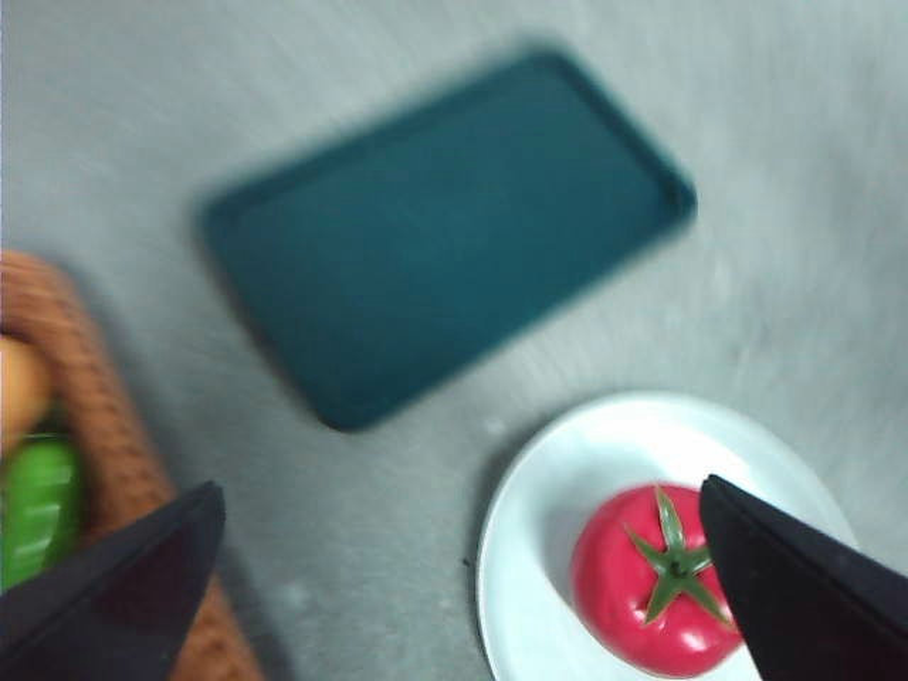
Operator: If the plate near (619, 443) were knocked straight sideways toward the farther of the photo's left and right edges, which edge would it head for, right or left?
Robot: left
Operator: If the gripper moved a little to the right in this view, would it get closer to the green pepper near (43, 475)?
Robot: no
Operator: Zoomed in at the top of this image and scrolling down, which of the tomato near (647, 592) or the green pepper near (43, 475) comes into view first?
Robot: the green pepper
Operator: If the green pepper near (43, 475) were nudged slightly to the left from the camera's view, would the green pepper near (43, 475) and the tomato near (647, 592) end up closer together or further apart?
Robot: further apart
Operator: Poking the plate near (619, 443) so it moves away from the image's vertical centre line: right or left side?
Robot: left
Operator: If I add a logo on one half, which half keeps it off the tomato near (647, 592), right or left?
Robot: left
